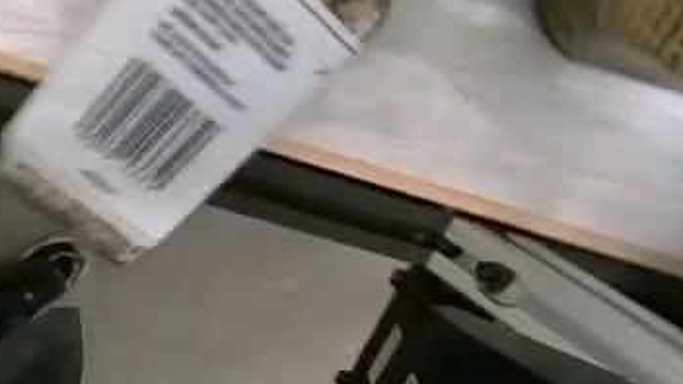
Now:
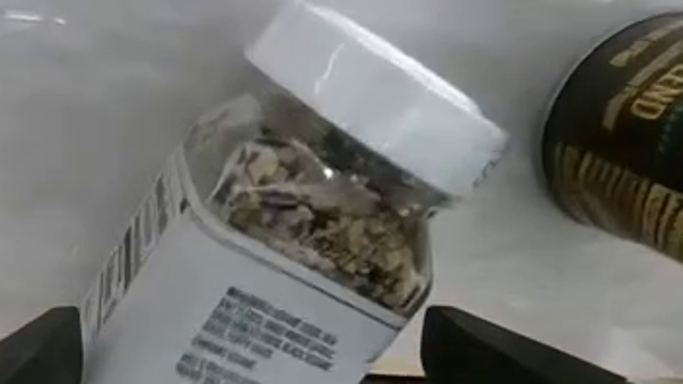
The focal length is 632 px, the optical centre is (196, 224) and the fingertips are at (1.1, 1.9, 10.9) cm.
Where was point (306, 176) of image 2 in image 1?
out of view
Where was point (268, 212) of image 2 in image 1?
out of view
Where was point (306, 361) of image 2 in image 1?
[263, 57]
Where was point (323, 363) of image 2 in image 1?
[278, 64]
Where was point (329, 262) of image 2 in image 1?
out of view
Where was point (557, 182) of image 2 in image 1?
[545, 4]
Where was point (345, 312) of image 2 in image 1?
[306, 17]
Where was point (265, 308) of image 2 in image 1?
out of view
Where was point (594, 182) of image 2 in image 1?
out of view
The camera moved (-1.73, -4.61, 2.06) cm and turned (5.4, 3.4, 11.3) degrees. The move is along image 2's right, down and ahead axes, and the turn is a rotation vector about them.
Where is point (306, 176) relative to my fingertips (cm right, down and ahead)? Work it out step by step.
Match in image 1: out of view, so can't triangulate
Depth ≈ 9.2 cm
Right of the camera = (x - centre x) × depth / focal length = (306 - 196) × 9.2 / 632 = 1.6 cm
Down from the camera = (y - centre y) × depth / focal length = (176 - 224) × 9.2 / 632 = -0.7 cm
From the fingertips = (right, down, depth) - fingertips = (1.6, -0.7, 9.2) - (1.1, 1.9, 10.9) = (0.5, -2.6, -1.7) cm
Between the fingers? no
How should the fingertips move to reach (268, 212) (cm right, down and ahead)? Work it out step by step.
Match in image 1: out of view, so can't triangulate
Depth ≈ 9.1 cm
Right of the camera = (x - centre x) × depth / focal length = (268 - 196) × 9.1 / 632 = 1.0 cm
Down from the camera = (y - centre y) × depth / focal length = (212 - 224) × 9.1 / 632 = -0.2 cm
From the fingertips = (right, down, depth) - fingertips = (1.0, -0.2, 9.1) - (1.1, 1.9, 10.9) = (-0.1, -2.1, -1.8) cm
Between the fingers? no
